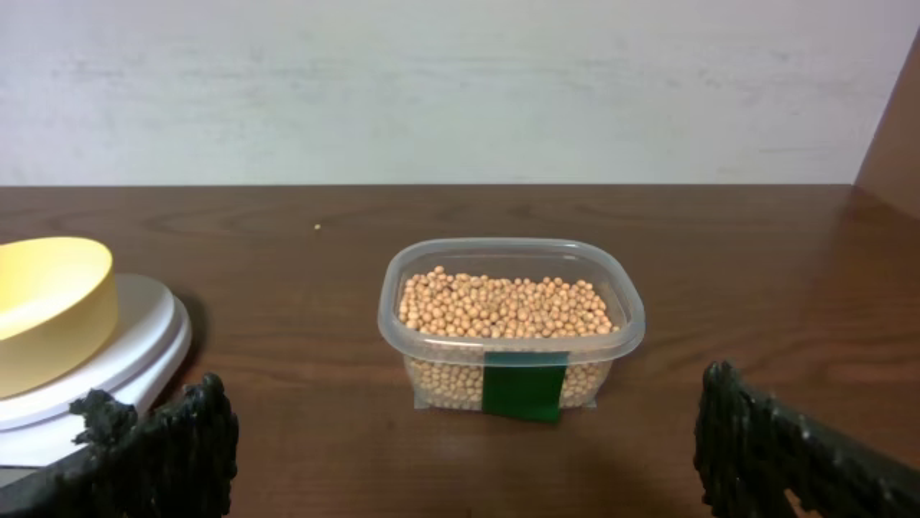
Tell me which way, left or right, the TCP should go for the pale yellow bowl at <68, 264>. left
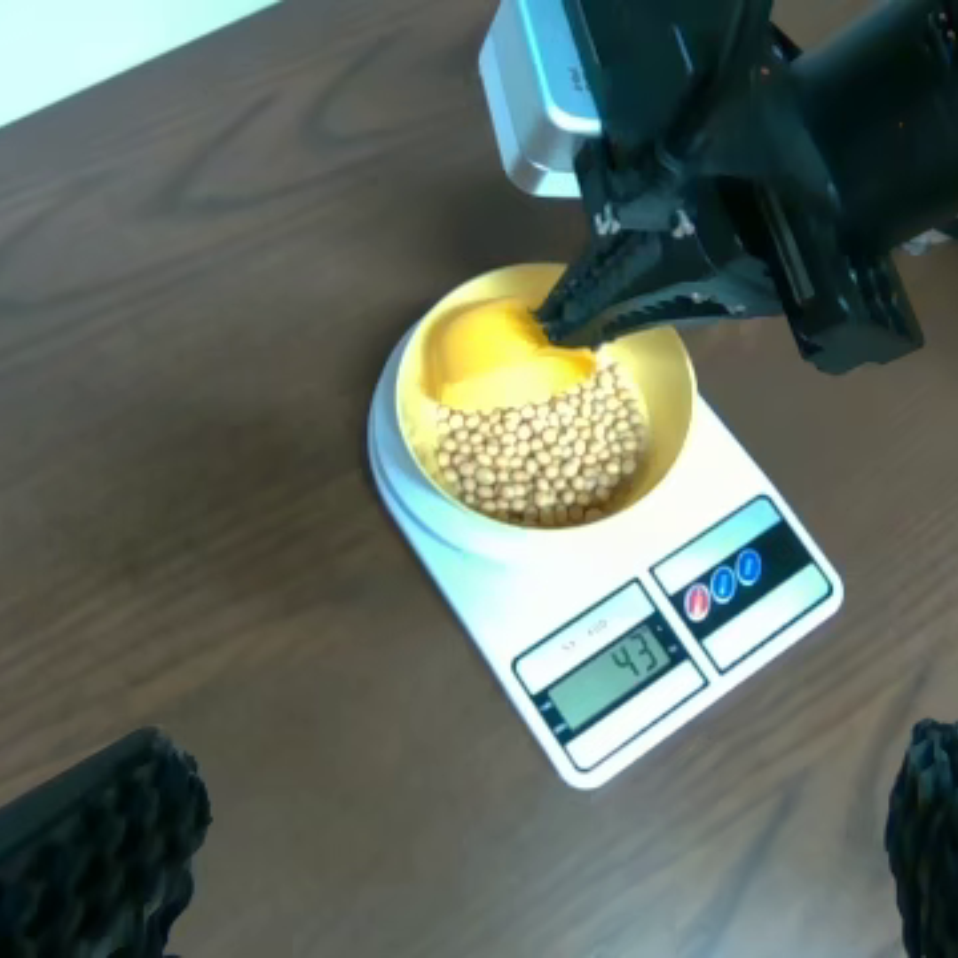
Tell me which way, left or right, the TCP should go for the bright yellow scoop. left
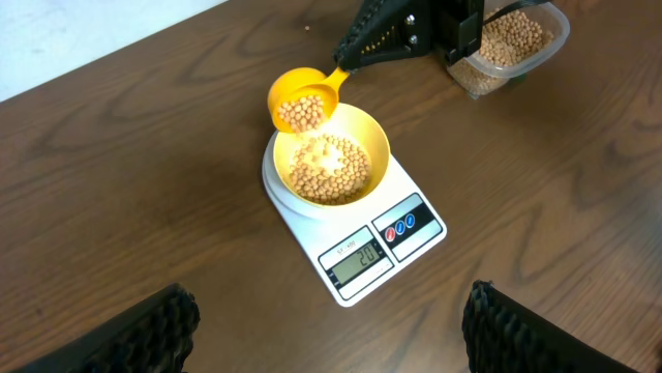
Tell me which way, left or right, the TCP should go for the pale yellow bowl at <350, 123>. right
